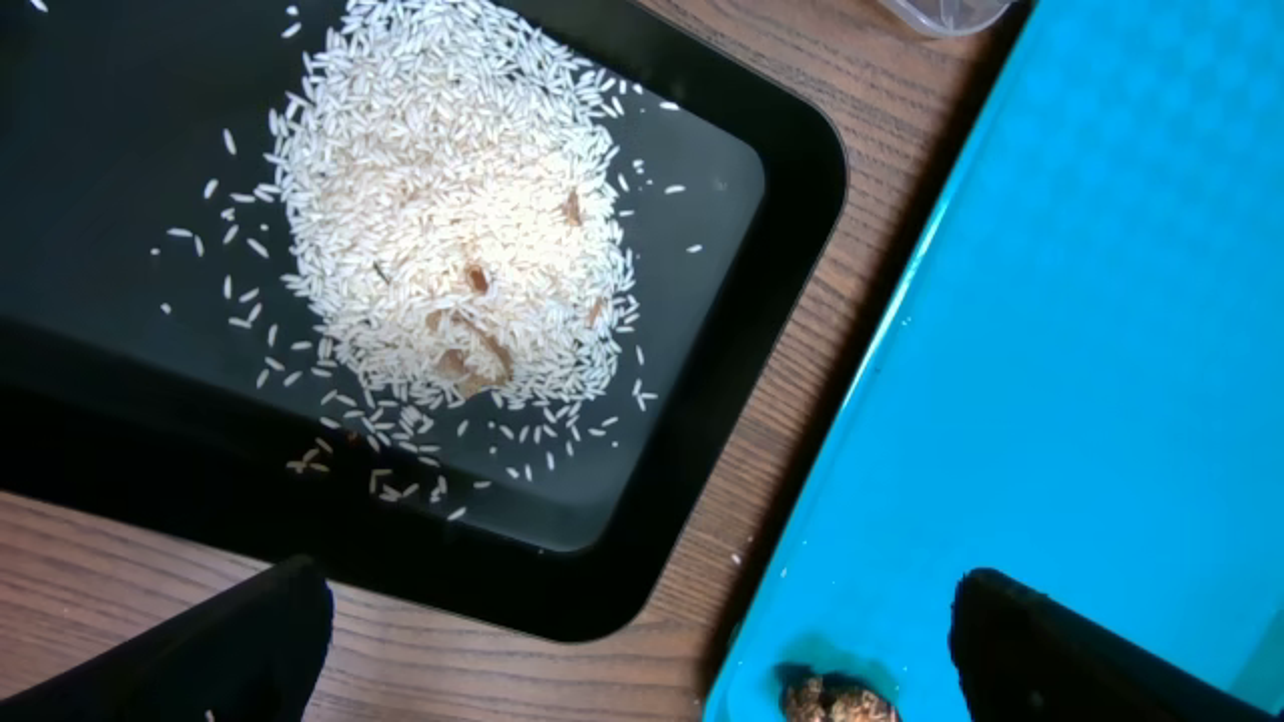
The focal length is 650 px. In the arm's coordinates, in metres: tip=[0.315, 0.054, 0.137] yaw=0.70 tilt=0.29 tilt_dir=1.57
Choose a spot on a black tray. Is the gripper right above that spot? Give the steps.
Black tray: pixel (149, 440)
Going straight down, the gripper lands at: (566, 365)
Error right in the image ≈ -0.135 m
Error up in the image ≈ -0.020 m
Image right, in the arm's axes = (cos(yaw), sin(yaw)) = (cos(0.70), sin(0.70)) = (0.765, 0.644)
Image up, in the arm's axes = (-sin(yaw), cos(yaw)) = (-0.644, 0.765)
Move = error right × image right + error up × image up = -0.135 × (0.765, 0.644) + (-0.020) × (-0.644, 0.765) = (-0.090, -0.102) m
Goal = tip + move = (0.315, 0.054) + (-0.090, -0.102) = (0.225, -0.048) m
Length of the move = √((-0.090)² + (-0.102)²) = 0.136 m
Lined up (within 0.02 m)? 0.136 ≥ 0.02, so no
